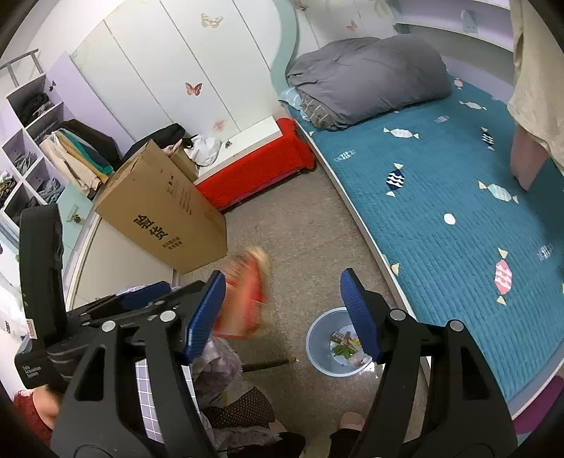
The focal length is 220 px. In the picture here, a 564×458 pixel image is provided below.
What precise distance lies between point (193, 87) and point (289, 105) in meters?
0.689

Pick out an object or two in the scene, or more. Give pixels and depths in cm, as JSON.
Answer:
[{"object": "waste bin", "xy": [323, 338], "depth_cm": 75.1}]

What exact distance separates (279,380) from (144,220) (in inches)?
42.92

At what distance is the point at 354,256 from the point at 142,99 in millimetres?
1719

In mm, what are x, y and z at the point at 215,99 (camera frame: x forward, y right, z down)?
(1328, -482, -834)

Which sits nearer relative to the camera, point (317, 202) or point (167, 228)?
point (167, 228)

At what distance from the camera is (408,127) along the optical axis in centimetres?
81.2

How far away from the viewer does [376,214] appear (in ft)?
2.125

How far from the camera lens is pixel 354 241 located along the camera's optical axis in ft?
3.578

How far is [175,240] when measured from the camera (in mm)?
1216

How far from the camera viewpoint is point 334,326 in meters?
0.769

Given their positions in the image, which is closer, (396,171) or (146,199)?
(396,171)

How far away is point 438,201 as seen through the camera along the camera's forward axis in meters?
0.565

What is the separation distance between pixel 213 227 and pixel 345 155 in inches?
37.10

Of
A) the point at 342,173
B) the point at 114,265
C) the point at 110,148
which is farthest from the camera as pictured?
the point at 110,148

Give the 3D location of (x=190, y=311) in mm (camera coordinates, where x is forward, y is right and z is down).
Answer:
(76, -38, 38)

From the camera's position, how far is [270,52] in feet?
3.807

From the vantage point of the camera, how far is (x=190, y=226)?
117.9cm
